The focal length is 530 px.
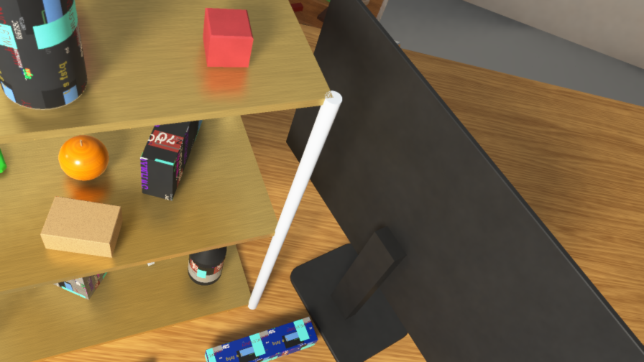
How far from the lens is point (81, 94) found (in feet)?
1.489

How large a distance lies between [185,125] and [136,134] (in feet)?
0.393

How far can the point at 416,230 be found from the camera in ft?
2.548

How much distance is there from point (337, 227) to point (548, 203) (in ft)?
1.872

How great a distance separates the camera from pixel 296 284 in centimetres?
103.7

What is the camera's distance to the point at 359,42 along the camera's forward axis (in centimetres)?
74.7

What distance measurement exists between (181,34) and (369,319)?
2.282ft

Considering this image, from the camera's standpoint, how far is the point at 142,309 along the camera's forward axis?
3.079ft

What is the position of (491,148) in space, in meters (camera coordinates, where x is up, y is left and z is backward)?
(0.086, -0.443, -1.392)

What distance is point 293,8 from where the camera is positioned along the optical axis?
2641 mm

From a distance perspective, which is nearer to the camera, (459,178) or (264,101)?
(264,101)

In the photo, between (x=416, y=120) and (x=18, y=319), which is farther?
(x=18, y=319)

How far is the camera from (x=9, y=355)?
849 mm

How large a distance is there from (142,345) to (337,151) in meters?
0.472

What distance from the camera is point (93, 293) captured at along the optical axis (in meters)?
0.933

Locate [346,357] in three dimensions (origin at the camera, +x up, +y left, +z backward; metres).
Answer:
(-0.326, -0.044, -0.982)

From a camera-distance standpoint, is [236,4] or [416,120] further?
[416,120]
